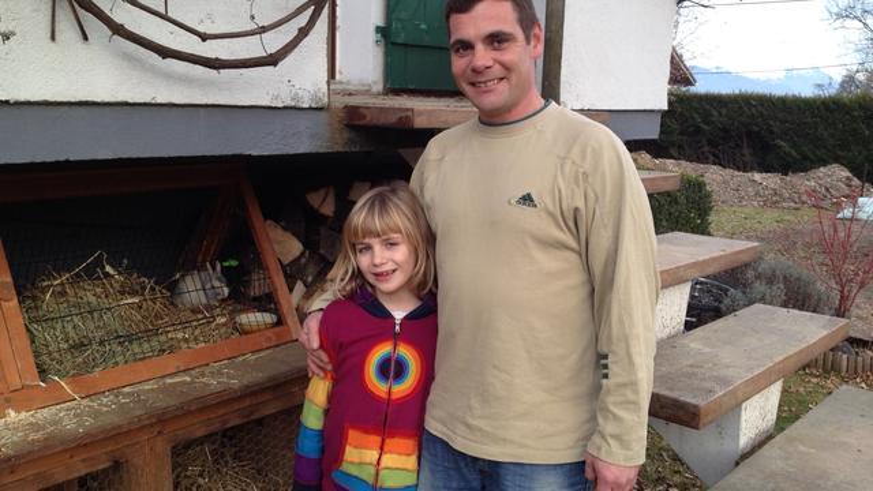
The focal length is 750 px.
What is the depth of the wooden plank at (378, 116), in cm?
294.0
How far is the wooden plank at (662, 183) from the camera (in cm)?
376.4
